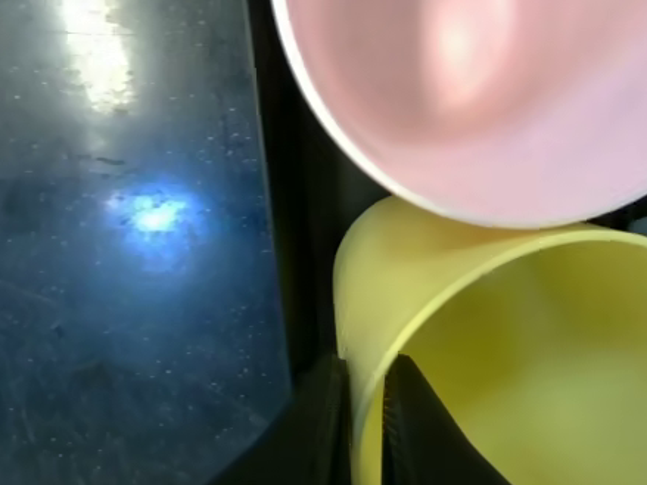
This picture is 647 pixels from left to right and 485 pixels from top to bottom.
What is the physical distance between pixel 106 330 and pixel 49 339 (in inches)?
0.76

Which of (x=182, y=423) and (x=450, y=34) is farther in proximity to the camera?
(x=182, y=423)

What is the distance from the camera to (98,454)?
18.0 cm

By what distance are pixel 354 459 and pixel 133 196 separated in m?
0.110

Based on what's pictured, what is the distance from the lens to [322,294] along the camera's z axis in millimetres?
165

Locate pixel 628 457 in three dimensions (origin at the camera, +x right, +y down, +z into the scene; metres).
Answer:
(0.069, 0.049, 0.105)

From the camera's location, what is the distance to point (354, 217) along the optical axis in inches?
6.15

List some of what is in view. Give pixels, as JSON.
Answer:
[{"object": "pink cup", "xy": [544, 75]}, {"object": "yellow cup", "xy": [544, 358]}]

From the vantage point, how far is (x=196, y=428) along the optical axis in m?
0.180

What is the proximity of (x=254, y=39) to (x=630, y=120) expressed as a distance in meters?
0.104

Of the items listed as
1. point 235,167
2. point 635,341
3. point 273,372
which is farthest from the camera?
point 273,372

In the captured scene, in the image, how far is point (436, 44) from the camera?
0.440ft

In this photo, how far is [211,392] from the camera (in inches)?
6.93

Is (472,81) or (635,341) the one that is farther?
(472,81)

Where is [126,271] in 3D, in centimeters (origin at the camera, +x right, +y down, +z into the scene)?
(-6.5, 1.0, 16.1)

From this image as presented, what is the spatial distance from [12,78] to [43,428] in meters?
0.121

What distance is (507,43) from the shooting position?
130 mm

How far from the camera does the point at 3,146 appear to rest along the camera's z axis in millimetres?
147
